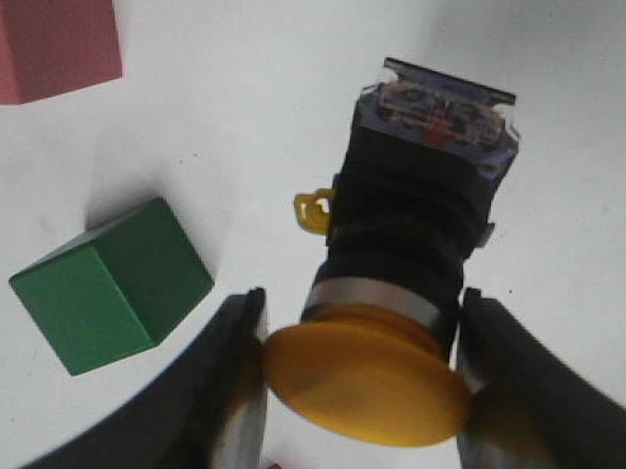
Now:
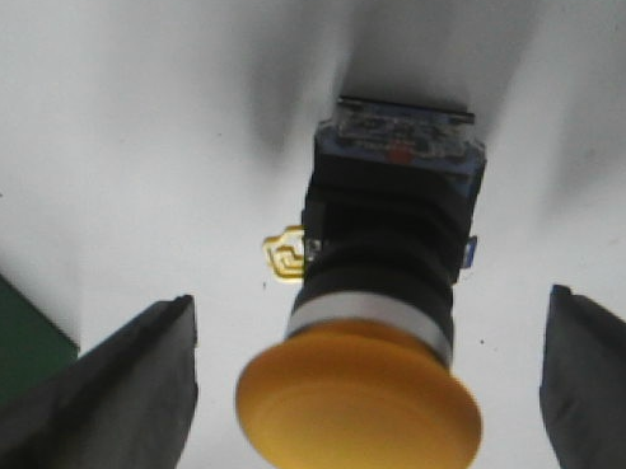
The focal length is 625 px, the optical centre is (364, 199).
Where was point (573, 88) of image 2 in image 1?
[585, 107]
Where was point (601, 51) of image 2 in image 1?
[601, 85]
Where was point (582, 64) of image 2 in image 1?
[590, 92]
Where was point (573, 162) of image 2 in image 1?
[584, 157]
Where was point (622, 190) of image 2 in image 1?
[617, 179]
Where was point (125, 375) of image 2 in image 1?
on the gripper
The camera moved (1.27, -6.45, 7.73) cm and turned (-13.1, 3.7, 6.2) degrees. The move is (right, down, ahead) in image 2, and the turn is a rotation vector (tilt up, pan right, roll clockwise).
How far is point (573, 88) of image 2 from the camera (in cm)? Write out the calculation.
Match in image 1: (585, 107)
Lens distortion: small
Without the rotation = (585, 107) rotated by (13.1, -3.7, -6.2) degrees = (534, -66)
Disparity in y = -66 - 88 = -154 px
Pixels from centre = -66 - 199 = -265 px
Depth = (focal length · move down - pixels from centre · move ahead) / disparity = (625 · (-6.45) - (-265) · 7.73) / (-154) = (-4031.25 - (-2048.45)) / (-154) = -1982.8 / (-154) = 12.9 cm
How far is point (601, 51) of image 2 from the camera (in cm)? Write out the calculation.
Match in image 1: (601, 85)
Lens distortion: small
Without the rotation = (601, 85) rotated by (13.1, -3.7, -6.2) degrees = (550, -92)
Disparity in y = -92 - 51 = -143 px
Pixels from centre = -92 - 199 = -291 px
Depth = (focal length · move down - pixels from centre · move ahead) / disparity = (625 · (-6.45) - (-291) · 7.73) / (-143) = (-4031.25 - (-2249.43)) / (-143) = -1781.82 / (-143) = 12.5 cm
